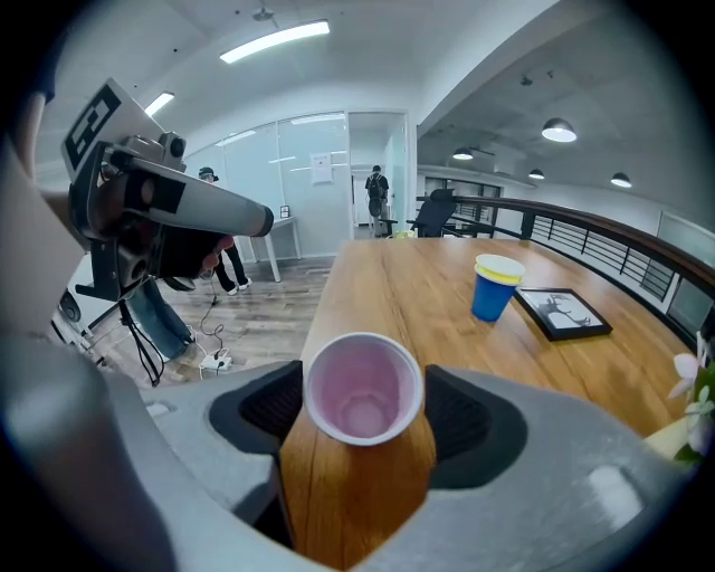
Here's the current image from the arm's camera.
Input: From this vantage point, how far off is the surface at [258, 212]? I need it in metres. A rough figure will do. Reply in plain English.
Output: It's about 0.1m away.
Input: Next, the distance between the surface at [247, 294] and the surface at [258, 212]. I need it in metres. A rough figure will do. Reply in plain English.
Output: It comes to 2.3m.
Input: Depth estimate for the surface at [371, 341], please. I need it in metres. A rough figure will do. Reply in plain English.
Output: I'd say 0.1m.
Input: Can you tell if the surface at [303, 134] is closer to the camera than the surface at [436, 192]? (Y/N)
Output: N
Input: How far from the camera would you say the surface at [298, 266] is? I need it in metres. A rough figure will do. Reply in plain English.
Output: Its depth is about 2.6m.
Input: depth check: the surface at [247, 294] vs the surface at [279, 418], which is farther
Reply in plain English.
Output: The surface at [247, 294] is the farther one.
